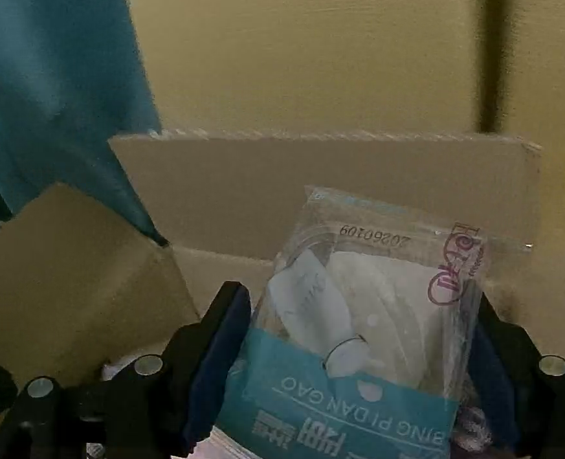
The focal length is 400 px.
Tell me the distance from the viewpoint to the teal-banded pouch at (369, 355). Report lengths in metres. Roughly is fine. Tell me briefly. The z-distance from the camera to the teal-banded pouch at (369, 355) is 0.09 metres.
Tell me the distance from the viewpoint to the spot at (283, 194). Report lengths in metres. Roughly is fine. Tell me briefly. The z-distance from the camera to the spot at (283, 194) is 0.23 metres.
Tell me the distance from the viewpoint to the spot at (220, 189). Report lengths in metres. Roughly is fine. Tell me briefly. The z-distance from the camera to the spot at (220, 189) is 0.25 metres.
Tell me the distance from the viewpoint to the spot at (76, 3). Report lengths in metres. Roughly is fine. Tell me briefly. The z-distance from the camera to the spot at (76, 3) is 0.24 metres.
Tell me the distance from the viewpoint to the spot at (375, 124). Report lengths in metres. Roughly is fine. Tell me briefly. The z-distance from the camera to the spot at (375, 124) is 0.18 metres.
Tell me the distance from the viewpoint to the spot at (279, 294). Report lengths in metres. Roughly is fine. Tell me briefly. The z-distance from the camera to the spot at (279, 294) is 0.11 metres.
